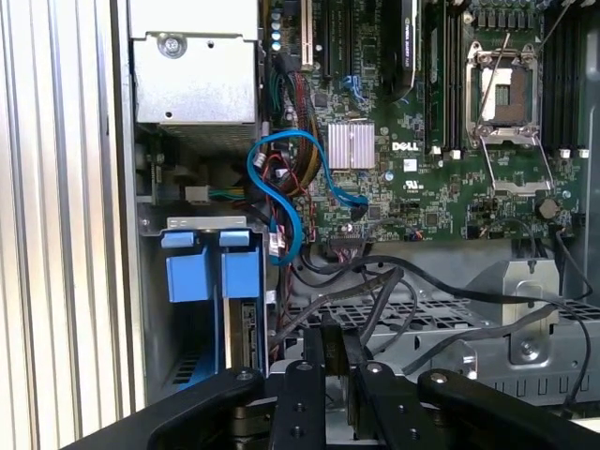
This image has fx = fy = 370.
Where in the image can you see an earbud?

I can't see the earbud here.

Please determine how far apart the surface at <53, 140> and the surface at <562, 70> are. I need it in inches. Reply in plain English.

About 19.5 in, straight-line.

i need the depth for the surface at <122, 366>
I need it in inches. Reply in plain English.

Roughly 14.1 in from the viewpoint.

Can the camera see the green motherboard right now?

Yes

